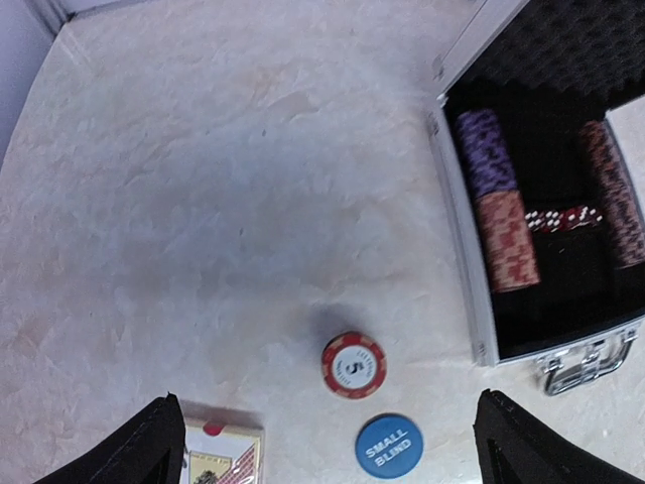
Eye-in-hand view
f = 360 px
front-most of the surface at column 177, row 81, the surface at column 591, row 348:
surface at column 591, row 348
front-most of the surface at column 477, row 28, the surface at column 90, row 167:
surface at column 477, row 28
camera range to the surface at column 453, row 353 (m):
0.240
the surface at column 426, row 469 depth (m):
0.216
distance from camera to the surface at column 595, row 49 (m):
0.183
the surface at column 453, row 353 distance from the surface at column 177, row 81 (m):
0.338
the surface at column 477, row 28–the surface at column 426, row 469 distance (m):
0.298
true distance the surface at column 591, row 348 to the surface at column 595, row 49 (m):
0.232
